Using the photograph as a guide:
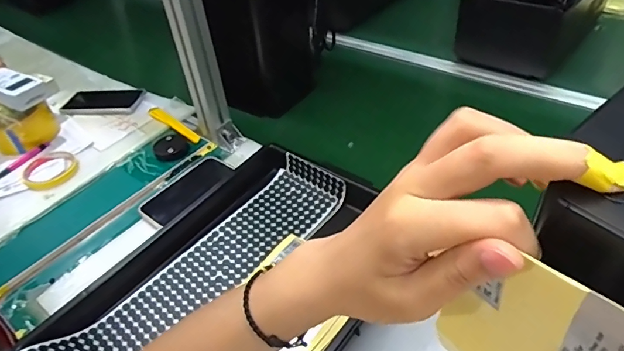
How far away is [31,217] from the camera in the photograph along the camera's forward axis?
2.285 feet

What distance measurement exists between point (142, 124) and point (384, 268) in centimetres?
75.9

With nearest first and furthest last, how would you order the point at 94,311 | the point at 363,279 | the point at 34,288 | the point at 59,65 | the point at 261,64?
1. the point at 363,279
2. the point at 94,311
3. the point at 34,288
4. the point at 261,64
5. the point at 59,65

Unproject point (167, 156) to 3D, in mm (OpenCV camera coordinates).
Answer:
(-253, -33, 782)

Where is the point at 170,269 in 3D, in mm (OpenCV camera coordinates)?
(-182, 122, 578)

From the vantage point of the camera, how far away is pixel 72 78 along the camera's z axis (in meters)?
1.078

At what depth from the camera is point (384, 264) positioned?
7.66 inches

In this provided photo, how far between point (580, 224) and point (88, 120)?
916 millimetres

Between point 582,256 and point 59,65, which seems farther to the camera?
point 59,65

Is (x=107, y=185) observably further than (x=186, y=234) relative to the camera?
Yes

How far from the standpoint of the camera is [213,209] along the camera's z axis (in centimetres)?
63.8

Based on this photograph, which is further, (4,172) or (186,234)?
(4,172)

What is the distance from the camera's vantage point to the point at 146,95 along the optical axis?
3.021ft

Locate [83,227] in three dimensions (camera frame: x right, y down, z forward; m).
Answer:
(-0.345, 0.078, 0.677)

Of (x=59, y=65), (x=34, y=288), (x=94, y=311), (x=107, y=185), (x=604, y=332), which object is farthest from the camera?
(x=59, y=65)

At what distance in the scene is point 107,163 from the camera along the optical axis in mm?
787

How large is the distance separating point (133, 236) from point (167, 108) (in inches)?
12.33

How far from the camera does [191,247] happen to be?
1.976 feet

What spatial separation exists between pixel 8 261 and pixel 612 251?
0.722 metres

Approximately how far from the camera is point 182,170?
0.756 m

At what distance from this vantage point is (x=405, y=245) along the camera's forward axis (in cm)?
18.5

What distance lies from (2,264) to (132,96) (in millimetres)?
417

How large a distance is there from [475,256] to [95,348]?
0.482 metres
